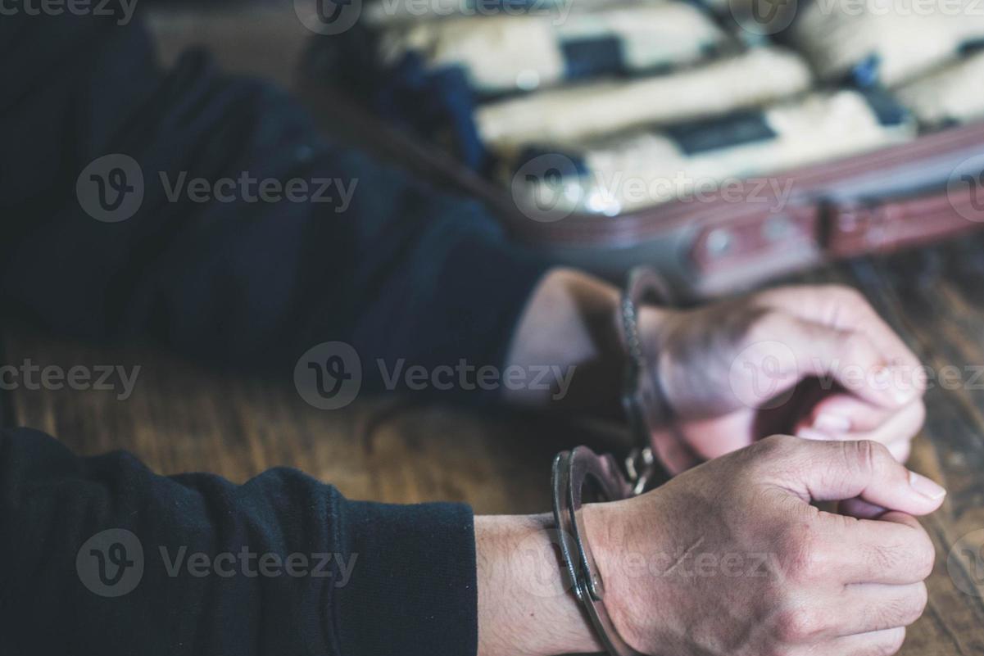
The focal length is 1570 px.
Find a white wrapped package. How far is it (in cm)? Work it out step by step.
Position in the image: (706, 156)
Endpoints: (514, 192), (909, 119)
Span in pixels = √((909 - 514)² + (192 - 119)²) = 402 px
Physical span ≈ 20.7 cm
Depth = focal length × physical span / span in pixels = 1570 × 20.7 / 402 = 80.8 cm
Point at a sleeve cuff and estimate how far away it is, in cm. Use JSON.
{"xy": [407, 596], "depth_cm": 57.7}
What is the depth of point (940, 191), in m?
0.825
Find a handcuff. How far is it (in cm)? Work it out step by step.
Position in the image: (609, 471)
Endpoints: (602, 644), (656, 276)
Span in pixels = √((656 - 602)² + (644 - 276)²) = 372 px
Physical span ≈ 15.6 cm
Depth = focal length × physical span / span in pixels = 1570 × 15.6 / 372 = 65.8 cm
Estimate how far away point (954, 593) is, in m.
0.631
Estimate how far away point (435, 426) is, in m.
0.723
